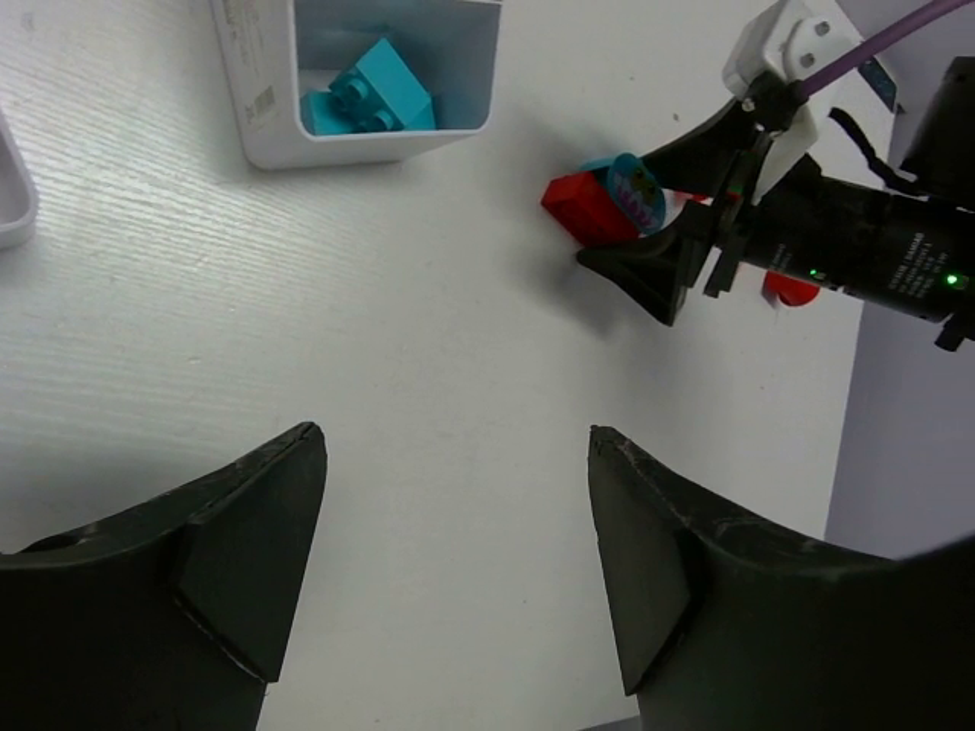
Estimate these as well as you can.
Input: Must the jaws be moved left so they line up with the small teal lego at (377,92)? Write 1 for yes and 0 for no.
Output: 1
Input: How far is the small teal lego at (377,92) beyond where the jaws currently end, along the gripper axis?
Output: 16.4cm
